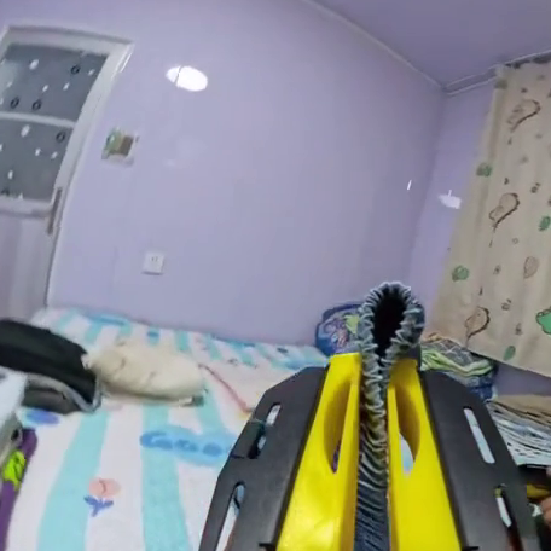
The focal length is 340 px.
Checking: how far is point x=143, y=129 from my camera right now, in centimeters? About 223.3 centimeters from the camera.
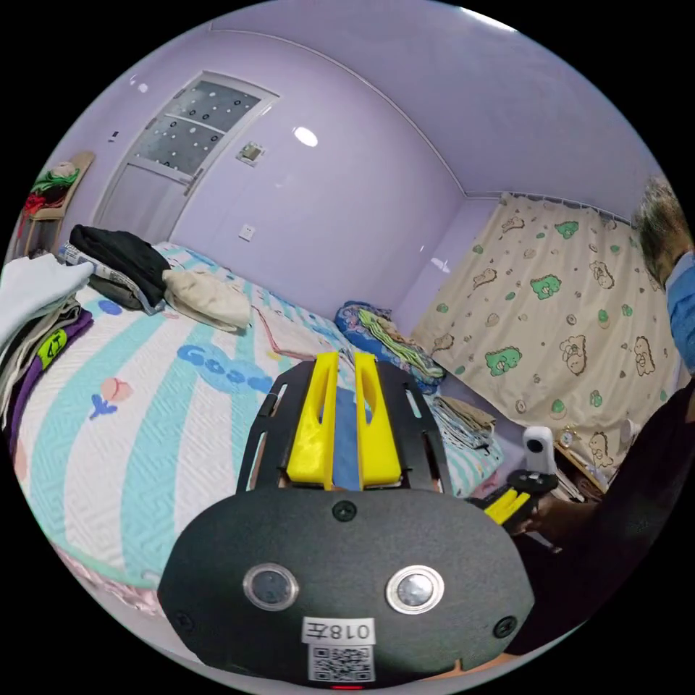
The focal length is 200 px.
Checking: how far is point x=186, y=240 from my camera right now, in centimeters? About 132.5 centimeters from the camera.
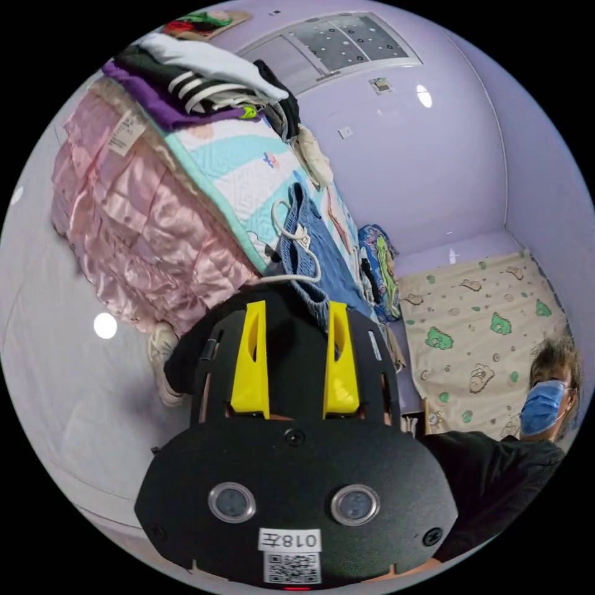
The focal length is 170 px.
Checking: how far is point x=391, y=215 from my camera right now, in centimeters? About 211.1 centimeters from the camera.
